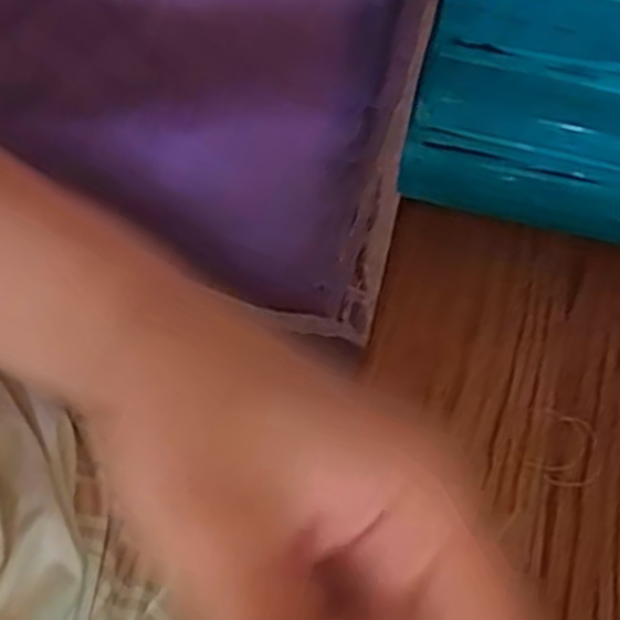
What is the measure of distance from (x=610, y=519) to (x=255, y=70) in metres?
0.239

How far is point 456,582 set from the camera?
0.146m

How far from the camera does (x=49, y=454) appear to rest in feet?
1.068

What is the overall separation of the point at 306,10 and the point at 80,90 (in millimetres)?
125

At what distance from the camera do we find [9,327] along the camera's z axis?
0.735ft

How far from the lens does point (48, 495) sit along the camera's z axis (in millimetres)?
318

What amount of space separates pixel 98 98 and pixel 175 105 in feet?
0.143

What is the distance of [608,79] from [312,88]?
4.85 inches

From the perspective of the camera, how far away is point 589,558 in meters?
0.355

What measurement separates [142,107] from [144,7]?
0.054 m

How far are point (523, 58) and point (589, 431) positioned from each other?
0.157m

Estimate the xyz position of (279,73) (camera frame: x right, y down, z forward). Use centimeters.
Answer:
(-1.4, -10.2, 37.9)

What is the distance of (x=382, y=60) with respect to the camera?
449mm

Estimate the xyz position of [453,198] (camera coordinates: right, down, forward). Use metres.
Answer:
(0.067, -0.053, 0.421)

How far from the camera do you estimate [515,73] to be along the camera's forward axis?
0.347 meters

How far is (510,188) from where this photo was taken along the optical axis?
0.406 meters

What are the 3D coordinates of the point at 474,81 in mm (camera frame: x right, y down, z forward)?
(65, -91, 354)

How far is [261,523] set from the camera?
0.153 metres
